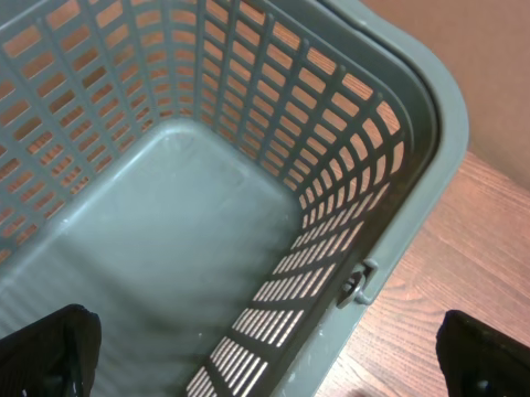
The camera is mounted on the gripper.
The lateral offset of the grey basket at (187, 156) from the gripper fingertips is 10.1 cm to the left.
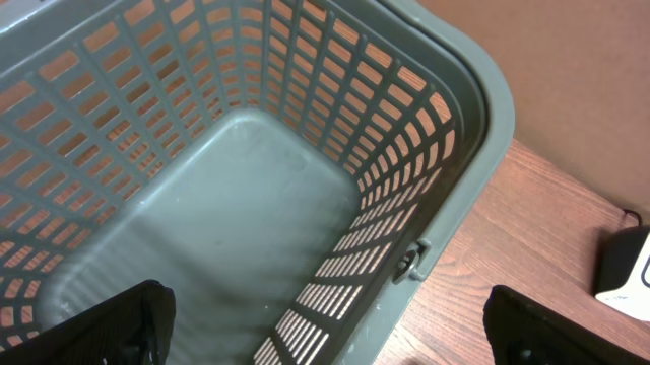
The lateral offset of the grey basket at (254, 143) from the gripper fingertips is 10.1 cm to the left.
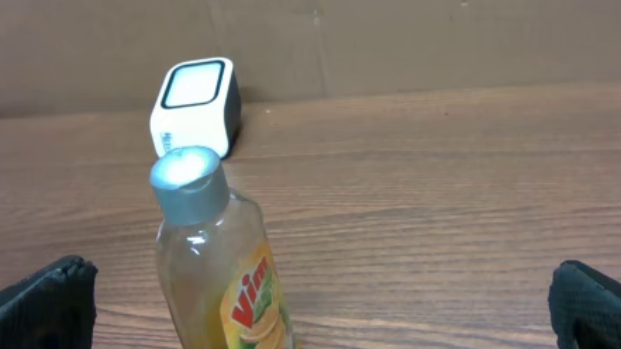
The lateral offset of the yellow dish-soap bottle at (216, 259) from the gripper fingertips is 5.5 cm to the left.
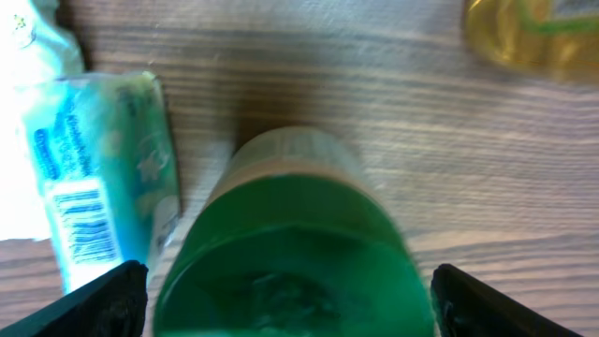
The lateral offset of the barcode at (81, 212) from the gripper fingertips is 6.5 cm to the left.
